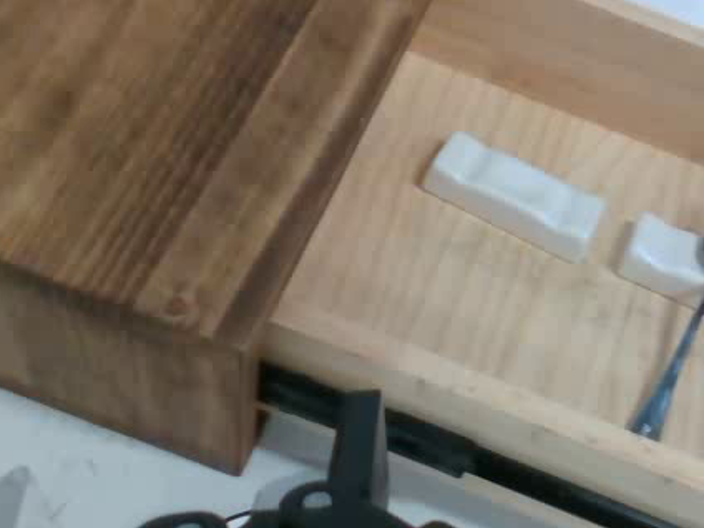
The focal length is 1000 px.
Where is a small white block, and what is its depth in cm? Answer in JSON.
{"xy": [484, 181], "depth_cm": 59.1}
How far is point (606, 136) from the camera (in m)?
0.658
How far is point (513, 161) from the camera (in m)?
0.605
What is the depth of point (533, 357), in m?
0.560
